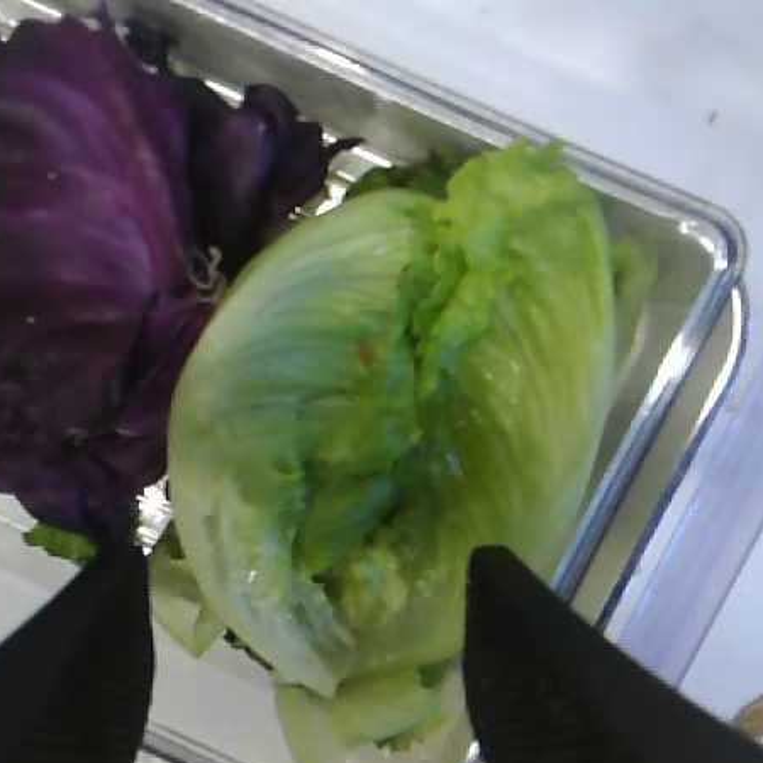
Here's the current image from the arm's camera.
Centering the tool tip on the cabbage at (21, 216) calls for a sideways translation of five centimetres left.
Only counting the approach direction, the cabbage at (21, 216) is forward of the fingertip plane by six centimetres.
